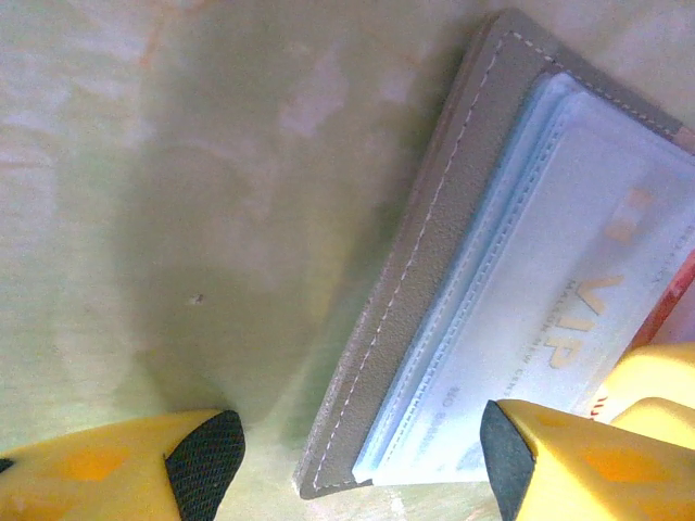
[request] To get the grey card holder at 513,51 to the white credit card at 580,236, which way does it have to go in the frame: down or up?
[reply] down
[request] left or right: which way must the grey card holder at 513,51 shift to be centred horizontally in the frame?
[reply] left
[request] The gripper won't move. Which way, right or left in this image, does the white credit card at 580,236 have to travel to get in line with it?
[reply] left
